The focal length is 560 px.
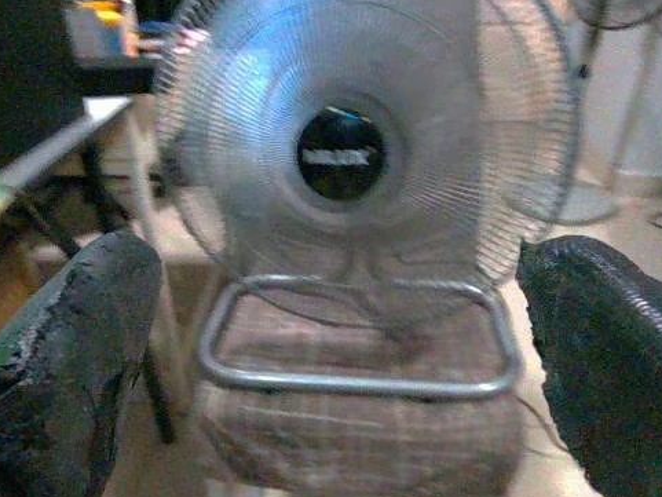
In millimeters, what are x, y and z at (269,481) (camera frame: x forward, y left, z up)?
(669, 74, -272)

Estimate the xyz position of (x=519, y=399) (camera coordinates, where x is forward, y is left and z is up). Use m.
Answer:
(0.634, -0.206, -0.165)

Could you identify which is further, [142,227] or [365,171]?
[142,227]

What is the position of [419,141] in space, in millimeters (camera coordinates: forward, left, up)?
(500, -78, 97)

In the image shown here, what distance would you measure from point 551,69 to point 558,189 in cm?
10.8

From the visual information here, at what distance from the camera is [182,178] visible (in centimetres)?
58.8

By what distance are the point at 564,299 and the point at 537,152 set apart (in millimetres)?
449

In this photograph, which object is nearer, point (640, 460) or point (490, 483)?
point (640, 460)

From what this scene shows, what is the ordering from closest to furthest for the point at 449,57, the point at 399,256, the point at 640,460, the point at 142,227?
the point at 640,460
the point at 449,57
the point at 399,256
the point at 142,227

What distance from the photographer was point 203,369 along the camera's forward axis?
67.0cm

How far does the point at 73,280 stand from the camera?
0.246ft

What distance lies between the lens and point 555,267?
0.296 feet

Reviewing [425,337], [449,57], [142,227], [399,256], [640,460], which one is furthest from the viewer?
[142,227]

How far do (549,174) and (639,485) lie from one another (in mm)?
472

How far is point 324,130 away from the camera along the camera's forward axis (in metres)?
0.504

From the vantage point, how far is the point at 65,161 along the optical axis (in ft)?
1.941

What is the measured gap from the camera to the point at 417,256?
0.569 m

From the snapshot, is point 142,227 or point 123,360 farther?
point 142,227

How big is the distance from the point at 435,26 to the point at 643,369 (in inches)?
17.91

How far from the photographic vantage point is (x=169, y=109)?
567mm

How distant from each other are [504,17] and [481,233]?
0.644 feet

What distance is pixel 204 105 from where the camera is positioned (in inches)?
21.50

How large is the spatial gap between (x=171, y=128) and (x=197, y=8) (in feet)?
0.406
